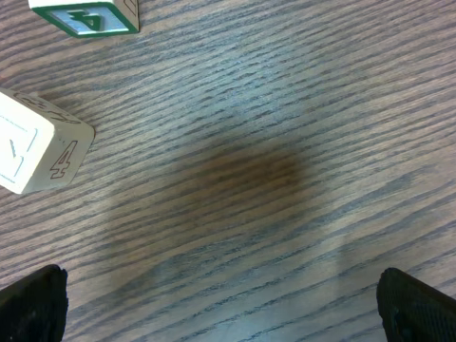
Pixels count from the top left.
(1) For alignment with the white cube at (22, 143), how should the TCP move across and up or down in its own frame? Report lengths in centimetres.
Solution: Aligning the claw with the white cube at (22, 143) in the end effector's frame takes 7.4 centimetres to the left and 3.4 centimetres up.
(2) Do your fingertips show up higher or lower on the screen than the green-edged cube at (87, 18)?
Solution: The fingertips are lower in the picture.
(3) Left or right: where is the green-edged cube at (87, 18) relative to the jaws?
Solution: The answer is left.
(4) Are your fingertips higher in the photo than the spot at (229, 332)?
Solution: Yes.
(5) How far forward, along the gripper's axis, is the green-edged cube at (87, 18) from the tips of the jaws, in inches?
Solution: 2.3 inches more.
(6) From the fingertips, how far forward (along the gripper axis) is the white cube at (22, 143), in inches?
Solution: I'd say 1.2 inches.
